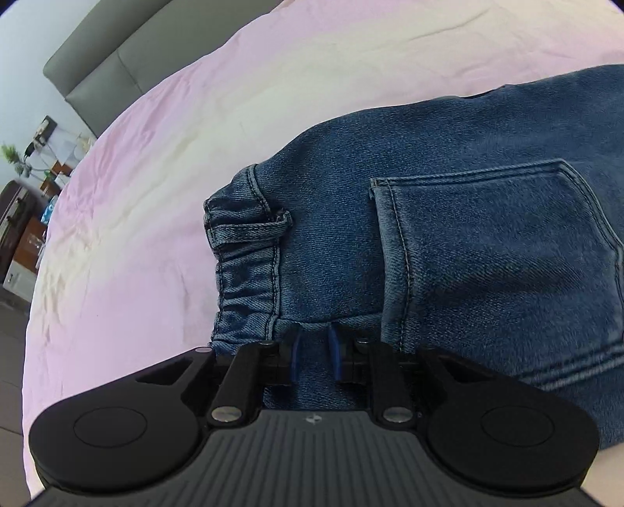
Can you tell if the waistband seen at (249, 265) is more than 30 centimeters away from the camera? Answer yes or no.
no
Can you tell if the pink sheet seen at (156, 175) is more than 15 centimeters away from the camera? Answer yes or no.
yes
Can you tell if the spot at (448, 381) is more than 10 centimeters away from the camera? Answer yes or no.
no
Can you tell if the spot at (407, 362) is more than 4.6 centimeters away from the camera? Answer yes or no.
yes
Can you tell if the spot at (177, 321) is more than 38 centimeters away from the camera? Answer yes or no.
no
Can you tell if the spot at (137, 233) is more than 20 centimeters away from the camera? Answer yes or no.
yes
